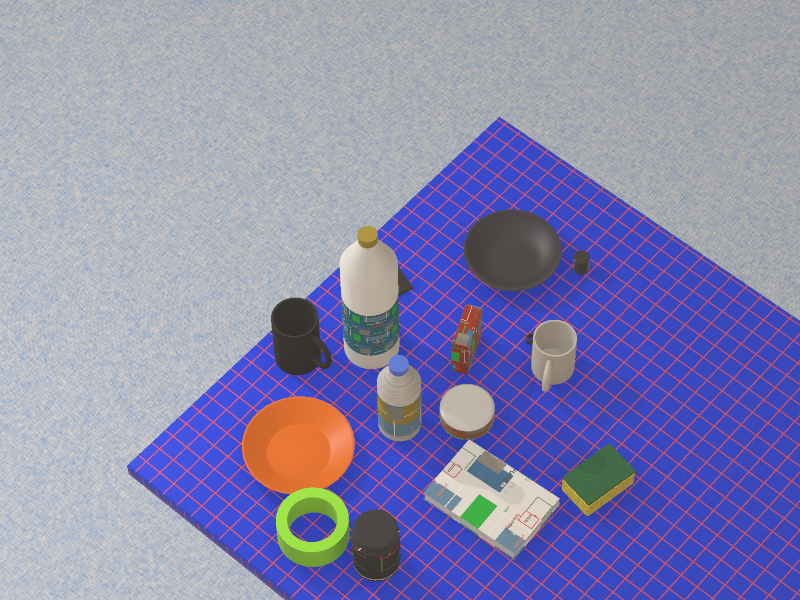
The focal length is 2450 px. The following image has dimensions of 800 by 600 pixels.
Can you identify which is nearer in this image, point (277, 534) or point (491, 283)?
point (277, 534)

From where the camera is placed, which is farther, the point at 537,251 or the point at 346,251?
the point at 537,251

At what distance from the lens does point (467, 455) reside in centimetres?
376.0

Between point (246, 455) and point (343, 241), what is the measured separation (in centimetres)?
128.2

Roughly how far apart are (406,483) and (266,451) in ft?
0.731

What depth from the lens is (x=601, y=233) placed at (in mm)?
4010

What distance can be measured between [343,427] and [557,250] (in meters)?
0.470

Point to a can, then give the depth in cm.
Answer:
(467,411), 378.7 cm

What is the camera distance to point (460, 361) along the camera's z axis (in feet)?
12.589

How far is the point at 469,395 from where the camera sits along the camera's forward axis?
380.3cm

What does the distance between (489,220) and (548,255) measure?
0.113 metres

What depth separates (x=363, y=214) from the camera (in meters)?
5.024

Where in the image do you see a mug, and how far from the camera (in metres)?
(553, 352), 3.881 metres

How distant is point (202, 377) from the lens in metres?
4.814

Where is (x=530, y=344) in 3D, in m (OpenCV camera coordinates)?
(0.207, 0.071, 3.894)

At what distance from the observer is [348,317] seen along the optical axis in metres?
3.773

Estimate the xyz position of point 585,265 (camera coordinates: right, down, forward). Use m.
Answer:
(0.298, -0.055, 3.944)

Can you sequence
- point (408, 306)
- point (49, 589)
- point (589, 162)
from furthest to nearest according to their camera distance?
1. point (589, 162)
2. point (49, 589)
3. point (408, 306)

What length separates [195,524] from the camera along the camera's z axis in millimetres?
3742
